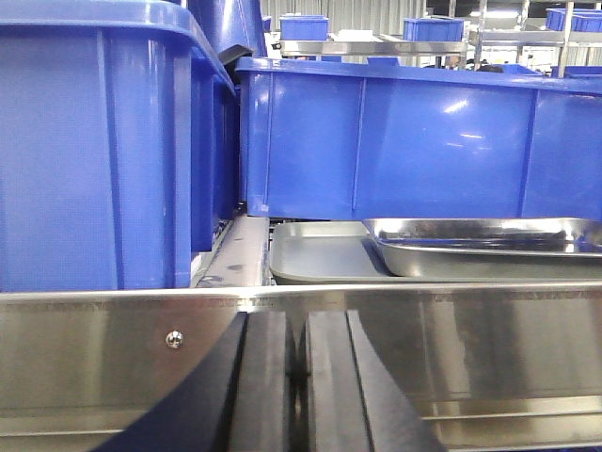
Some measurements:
- Give an estimate of the distance between the point at <536, 185> and the point at <261, 319>.
Options: 0.37 m | 0.25 m | 0.17 m | 0.53 m
- 0.53 m
- Give an estimate of the distance between the point at <286, 174> and the point at <212, 325>.
Options: 0.30 m | 0.63 m | 0.43 m | 0.20 m
- 0.30 m
- Give an estimate of the distance between the point at <477, 275> and the point at <110, 424>.
Options: 0.80 m | 0.44 m | 0.25 m
- 0.25 m
- please estimate depth for the point at <532, 345>
Options: 0.26 m | 0.14 m
- 0.26 m
- What's the depth to the point at <286, 174>?
Options: 0.12 m | 0.52 m | 0.06 m | 0.25 m
- 0.52 m
